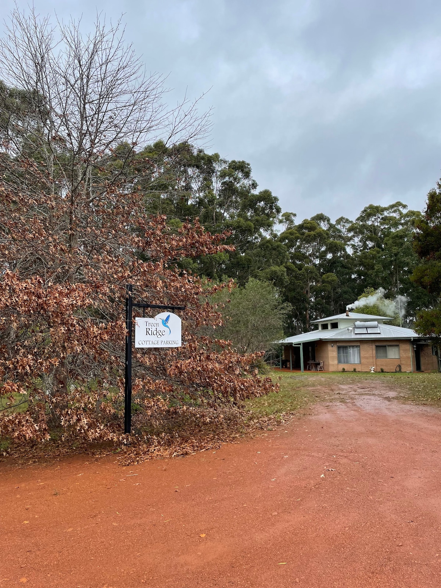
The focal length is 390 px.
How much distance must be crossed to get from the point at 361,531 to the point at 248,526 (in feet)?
3.03

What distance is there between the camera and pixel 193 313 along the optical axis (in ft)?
23.5

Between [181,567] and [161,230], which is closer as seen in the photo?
[181,567]

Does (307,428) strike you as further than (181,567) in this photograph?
Yes

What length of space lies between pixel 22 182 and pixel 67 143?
1246 millimetres

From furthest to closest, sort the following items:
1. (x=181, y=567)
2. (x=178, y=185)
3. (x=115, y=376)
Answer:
(x=178, y=185), (x=115, y=376), (x=181, y=567)

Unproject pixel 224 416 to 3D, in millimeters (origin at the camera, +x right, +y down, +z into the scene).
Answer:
(78, 2476, 7980)

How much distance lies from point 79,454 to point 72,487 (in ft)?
5.14

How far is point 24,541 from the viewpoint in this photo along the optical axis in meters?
3.22

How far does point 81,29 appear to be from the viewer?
7.00m

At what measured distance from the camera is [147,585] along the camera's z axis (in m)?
2.56

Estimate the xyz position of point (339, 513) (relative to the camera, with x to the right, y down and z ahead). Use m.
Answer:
(1.08, 2.00, 3.59)

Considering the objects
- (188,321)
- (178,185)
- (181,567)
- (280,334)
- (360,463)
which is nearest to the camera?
(181,567)

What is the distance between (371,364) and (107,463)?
70.4ft

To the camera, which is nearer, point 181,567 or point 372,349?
point 181,567

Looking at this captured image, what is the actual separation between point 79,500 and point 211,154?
26409 millimetres

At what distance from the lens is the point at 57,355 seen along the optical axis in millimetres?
5445

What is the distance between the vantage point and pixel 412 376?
19188mm

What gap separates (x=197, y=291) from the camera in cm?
696

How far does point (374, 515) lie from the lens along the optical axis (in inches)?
140

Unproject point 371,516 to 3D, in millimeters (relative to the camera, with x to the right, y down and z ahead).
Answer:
(1354, 1992, 3535)

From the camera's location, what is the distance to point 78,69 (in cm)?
696

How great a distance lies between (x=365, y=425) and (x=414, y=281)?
6.15m
